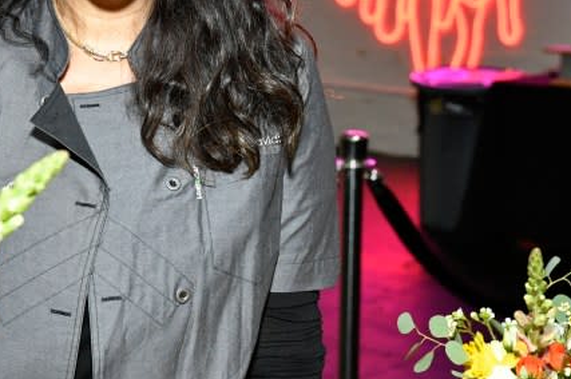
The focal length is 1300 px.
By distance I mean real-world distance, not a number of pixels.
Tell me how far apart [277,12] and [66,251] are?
45 cm

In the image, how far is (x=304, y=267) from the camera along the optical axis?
162cm

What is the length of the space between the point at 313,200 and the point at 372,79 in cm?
727

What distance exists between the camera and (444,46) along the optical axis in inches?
333

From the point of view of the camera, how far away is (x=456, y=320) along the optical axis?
1673 mm

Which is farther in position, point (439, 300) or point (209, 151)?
point (439, 300)

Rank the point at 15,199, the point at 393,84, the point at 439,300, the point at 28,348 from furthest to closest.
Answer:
the point at 393,84 → the point at 439,300 → the point at 28,348 → the point at 15,199

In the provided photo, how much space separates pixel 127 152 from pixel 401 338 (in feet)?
12.3

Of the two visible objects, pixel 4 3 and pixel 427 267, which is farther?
pixel 427 267

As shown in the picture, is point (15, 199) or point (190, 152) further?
point (190, 152)

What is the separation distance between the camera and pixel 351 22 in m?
8.88

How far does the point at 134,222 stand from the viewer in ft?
4.93

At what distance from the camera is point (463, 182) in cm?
697

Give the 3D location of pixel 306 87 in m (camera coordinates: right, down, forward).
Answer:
(0.03, -0.13, 1.64)

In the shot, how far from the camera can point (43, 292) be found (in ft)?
4.82

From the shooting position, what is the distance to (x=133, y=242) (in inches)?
58.9

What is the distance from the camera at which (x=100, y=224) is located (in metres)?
1.49

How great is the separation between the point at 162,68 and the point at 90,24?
0.40ft

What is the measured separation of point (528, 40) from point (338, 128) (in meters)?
1.63

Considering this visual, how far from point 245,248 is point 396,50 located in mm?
7229

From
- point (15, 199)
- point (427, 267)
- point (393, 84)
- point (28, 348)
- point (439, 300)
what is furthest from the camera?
point (393, 84)

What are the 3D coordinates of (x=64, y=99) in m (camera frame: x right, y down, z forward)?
(-0.26, -0.11, 1.52)

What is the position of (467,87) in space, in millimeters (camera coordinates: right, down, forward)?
(938, -534, 6855)
